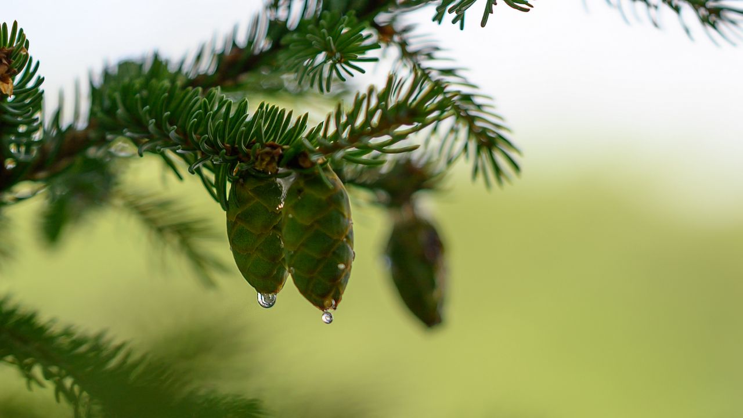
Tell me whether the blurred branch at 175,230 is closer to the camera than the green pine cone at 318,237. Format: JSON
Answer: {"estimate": false}
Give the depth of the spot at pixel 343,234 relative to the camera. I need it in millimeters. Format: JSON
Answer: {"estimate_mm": 246}
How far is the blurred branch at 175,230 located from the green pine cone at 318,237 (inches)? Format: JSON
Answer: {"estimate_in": 6.5}
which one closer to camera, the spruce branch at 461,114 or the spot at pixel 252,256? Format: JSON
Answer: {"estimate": "spot at pixel 252,256"}
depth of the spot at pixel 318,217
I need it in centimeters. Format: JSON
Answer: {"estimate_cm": 24.3}
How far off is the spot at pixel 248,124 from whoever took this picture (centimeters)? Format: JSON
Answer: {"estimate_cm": 25.2}
